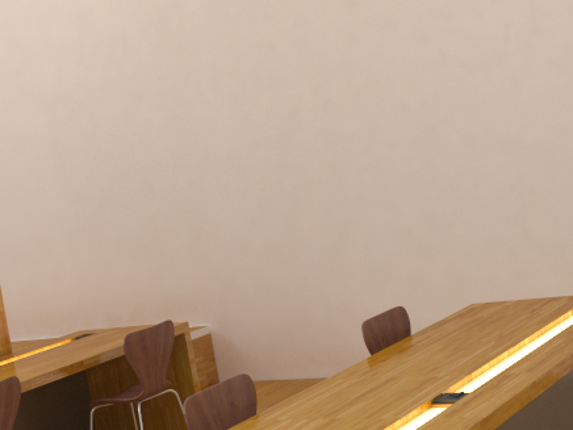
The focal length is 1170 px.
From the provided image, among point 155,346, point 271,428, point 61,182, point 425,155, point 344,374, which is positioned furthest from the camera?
point 61,182

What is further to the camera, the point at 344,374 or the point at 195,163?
the point at 195,163

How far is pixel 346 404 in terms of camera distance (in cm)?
356

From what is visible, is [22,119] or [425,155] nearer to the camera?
[425,155]

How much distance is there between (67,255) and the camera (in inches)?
319

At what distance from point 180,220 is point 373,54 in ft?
5.69

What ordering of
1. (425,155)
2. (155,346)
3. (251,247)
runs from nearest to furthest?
(155,346), (425,155), (251,247)

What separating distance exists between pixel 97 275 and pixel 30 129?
1154 mm

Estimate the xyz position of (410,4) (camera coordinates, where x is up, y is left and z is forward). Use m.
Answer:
(1.17, -0.69, 6.59)

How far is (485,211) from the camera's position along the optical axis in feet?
21.5

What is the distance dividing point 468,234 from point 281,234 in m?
1.19

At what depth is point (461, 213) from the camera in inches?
260

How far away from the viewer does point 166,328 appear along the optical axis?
5.52 metres

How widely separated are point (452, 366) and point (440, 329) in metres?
0.73

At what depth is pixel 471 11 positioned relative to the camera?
6.42 metres

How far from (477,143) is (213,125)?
1.72 meters

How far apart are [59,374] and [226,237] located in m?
2.36

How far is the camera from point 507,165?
6.44m

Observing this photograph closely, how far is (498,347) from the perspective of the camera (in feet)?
13.3

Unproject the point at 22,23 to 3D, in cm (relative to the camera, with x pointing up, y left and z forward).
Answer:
(135, 185, 804)

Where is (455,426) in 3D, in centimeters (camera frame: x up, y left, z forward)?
(-54, -43, 310)

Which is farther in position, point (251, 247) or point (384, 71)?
point (251, 247)

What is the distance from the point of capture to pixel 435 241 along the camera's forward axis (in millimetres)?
6710
